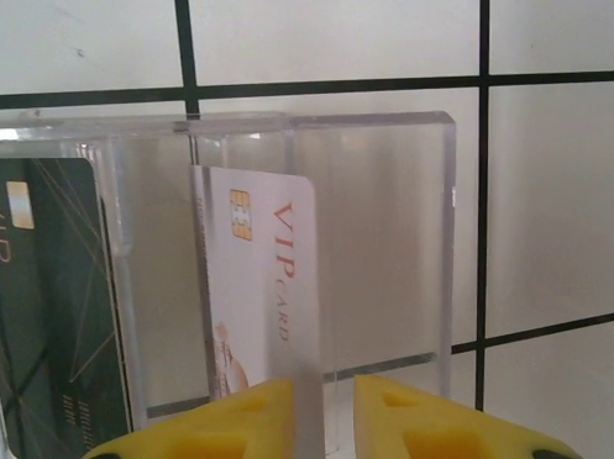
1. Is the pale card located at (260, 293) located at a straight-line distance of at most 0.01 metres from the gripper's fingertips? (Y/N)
N
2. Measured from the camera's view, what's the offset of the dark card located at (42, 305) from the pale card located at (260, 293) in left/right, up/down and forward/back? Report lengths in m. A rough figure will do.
0.05 metres to the left; 0.00 metres down; 0.01 metres forward
